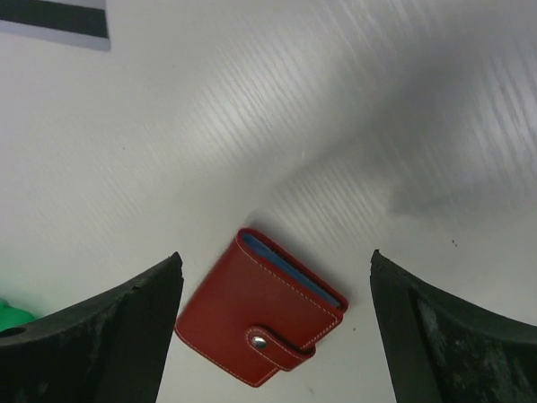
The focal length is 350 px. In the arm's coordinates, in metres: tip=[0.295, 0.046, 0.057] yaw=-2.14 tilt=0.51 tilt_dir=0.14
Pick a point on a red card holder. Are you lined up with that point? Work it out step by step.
Red card holder: pixel (254, 319)
Where the gripper would land: (307, 216)
Gap right in the image: about -0.027 m
Gap up in the image: about -0.069 m
Image right, in the arm's axes = (cos(yaw), sin(yaw)) = (cos(-2.14), sin(-2.14)) = (-0.539, -0.842)
Image up, in the arm's axes = (-sin(yaw), cos(yaw)) = (0.842, -0.539)
Move = gap right * image right + gap up * image up = -0.027 * (-0.539, -0.842) + (-0.069) * (0.842, -0.539) = (-0.044, 0.060) m
Goal = tip + move = (0.295, 0.046) + (-0.044, 0.060) = (0.251, 0.106) m
Distance to move = sqrt((-0.044)^2 + 0.060^2) = 0.074 m
Lined up (within 0.02 m)? 0.074 >= 0.02, so no
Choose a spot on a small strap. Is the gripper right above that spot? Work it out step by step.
Small strap: pixel (268, 345)
Where the gripper would land: (307, 216)
Gap right in the image: about -0.018 m
Gap up in the image: about -0.083 m
Image right, in the arm's axes = (cos(yaw), sin(yaw)) = (cos(-2.14), sin(-2.14)) = (-0.539, -0.842)
Image up, in the arm's axes = (-sin(yaw), cos(yaw)) = (0.842, -0.539)
Move = gap right * image right + gap up * image up = -0.018 * (-0.539, -0.842) + (-0.083) * (0.842, -0.539) = (-0.060, 0.060) m
Goal = tip + move = (0.295, 0.046) + (-0.060, 0.060) = (0.235, 0.106) m
Distance to move = sqrt((-0.060)^2 + 0.060^2) = 0.085 m
Lined up (within 0.02 m)? 0.085 >= 0.02, so no
